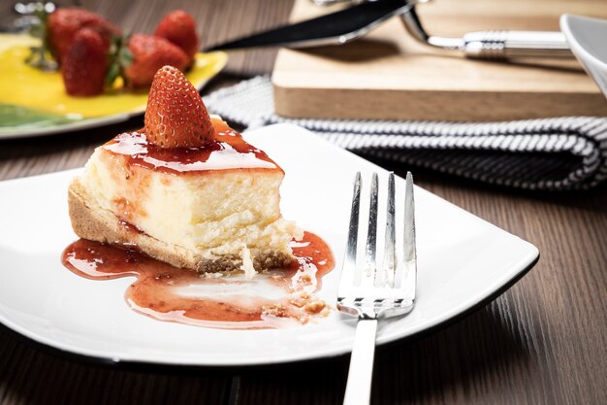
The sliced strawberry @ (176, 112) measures 0.8 inches across.
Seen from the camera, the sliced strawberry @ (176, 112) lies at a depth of 17.2 inches.
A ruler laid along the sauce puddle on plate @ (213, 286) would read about 3.5 inches.
